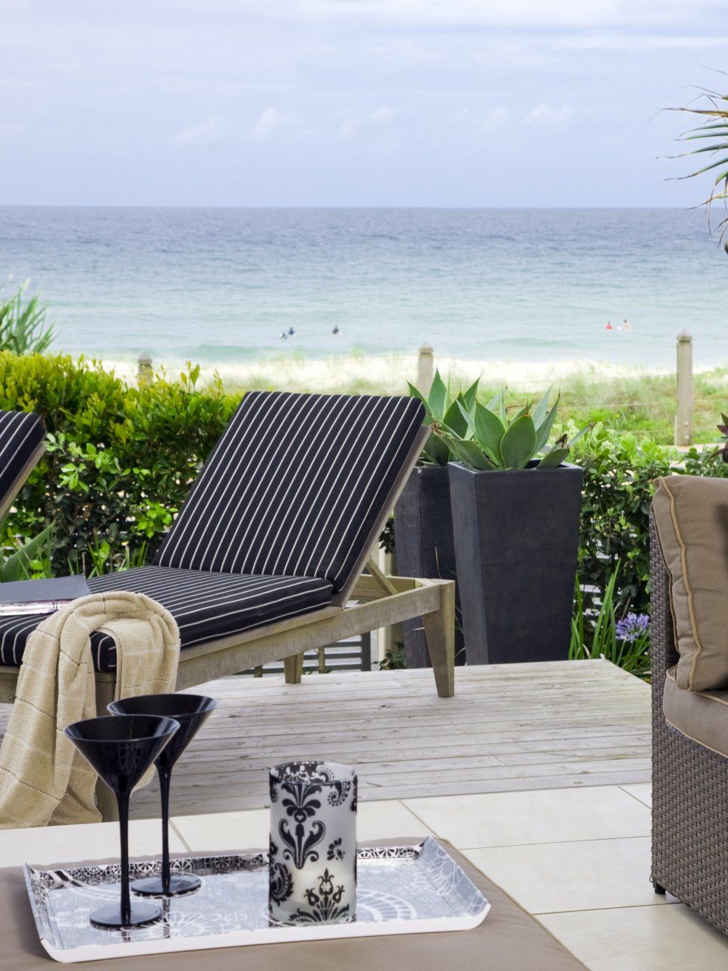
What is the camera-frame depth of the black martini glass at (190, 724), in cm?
180.5
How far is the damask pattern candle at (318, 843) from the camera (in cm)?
168.2
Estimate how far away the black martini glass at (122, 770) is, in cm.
169.0
